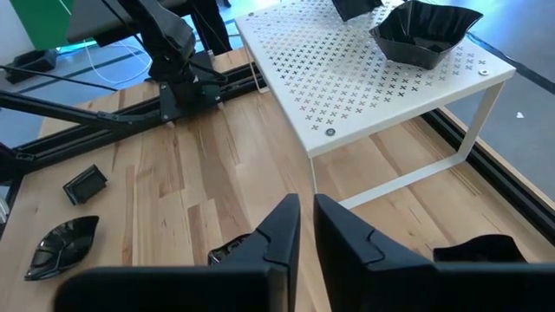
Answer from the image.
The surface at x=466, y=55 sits 11.9 in from the camera.
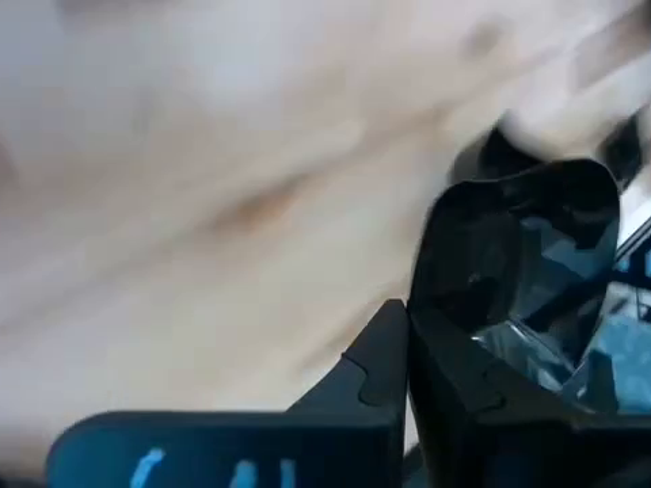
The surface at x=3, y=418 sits 7.4 in from the camera.
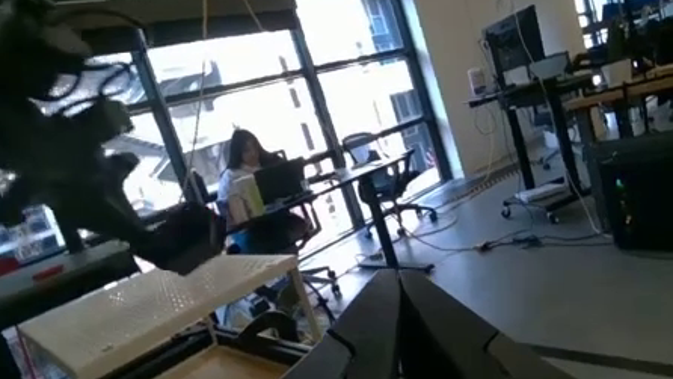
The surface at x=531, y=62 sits 132.2 in from the camera.
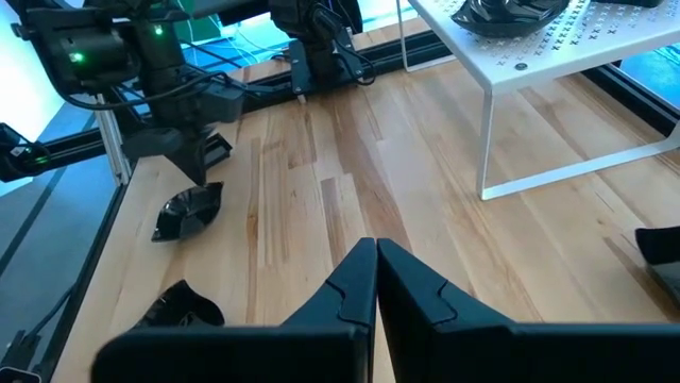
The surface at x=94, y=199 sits 21.7 in from the camera.
